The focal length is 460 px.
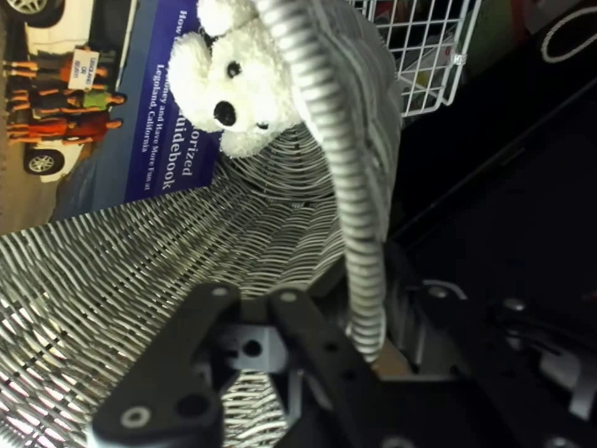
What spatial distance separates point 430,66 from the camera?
576 millimetres

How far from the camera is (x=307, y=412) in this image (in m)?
0.09

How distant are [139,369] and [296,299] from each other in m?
0.04

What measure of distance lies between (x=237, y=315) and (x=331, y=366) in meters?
0.03

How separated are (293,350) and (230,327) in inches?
0.71

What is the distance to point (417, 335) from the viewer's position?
0.418 ft

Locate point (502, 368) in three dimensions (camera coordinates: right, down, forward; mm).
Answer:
(40, 28, 91)

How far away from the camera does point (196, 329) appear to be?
10.7 centimetres

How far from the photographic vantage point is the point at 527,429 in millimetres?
74

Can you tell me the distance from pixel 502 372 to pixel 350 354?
0.096 ft

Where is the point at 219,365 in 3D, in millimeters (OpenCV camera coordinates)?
(-17, 30, 96)

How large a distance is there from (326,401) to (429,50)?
0.57 metres

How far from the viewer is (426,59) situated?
0.58 meters

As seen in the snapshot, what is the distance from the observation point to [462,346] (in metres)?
0.10

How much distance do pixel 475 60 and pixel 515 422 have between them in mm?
1143

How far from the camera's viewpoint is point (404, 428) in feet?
0.24

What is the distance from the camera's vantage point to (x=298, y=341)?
0.10 meters

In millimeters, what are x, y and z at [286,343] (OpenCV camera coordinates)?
(-3, 29, 112)
